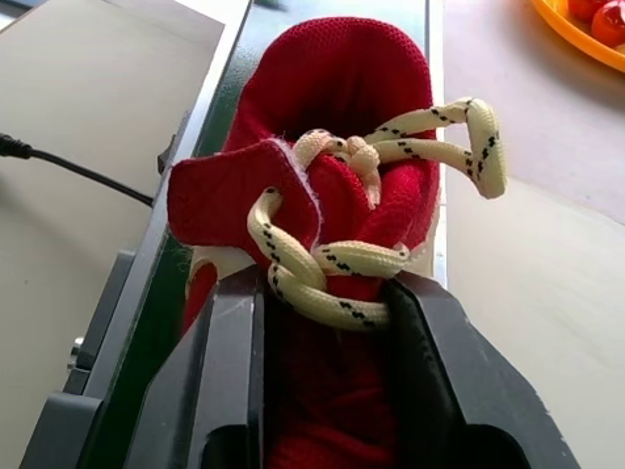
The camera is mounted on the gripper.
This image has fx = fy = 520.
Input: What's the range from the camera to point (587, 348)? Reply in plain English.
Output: It's roughly 0.237 metres from the lens.
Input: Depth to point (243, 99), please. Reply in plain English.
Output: Estimated at 0.107 metres.
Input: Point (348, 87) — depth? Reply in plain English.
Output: It's 0.106 metres away.
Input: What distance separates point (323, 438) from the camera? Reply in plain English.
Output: Estimated at 0.074 metres.
